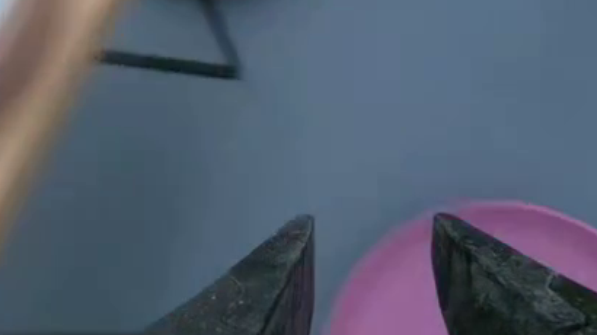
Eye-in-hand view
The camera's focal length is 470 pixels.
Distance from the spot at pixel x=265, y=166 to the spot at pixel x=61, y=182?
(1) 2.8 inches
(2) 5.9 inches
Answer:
(2) 5.9 inches
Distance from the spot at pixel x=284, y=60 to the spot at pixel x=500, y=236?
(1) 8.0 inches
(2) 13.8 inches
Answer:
(1) 8.0 inches
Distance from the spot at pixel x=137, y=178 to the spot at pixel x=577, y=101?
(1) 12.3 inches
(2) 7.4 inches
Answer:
(1) 12.3 inches
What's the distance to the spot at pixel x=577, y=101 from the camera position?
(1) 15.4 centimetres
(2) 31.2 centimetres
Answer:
(2) 31.2 centimetres
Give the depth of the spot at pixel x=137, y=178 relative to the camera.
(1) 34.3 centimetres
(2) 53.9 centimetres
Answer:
(1) 34.3 centimetres
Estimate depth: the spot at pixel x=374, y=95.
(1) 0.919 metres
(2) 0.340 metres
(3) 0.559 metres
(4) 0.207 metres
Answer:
(2) 0.340 metres
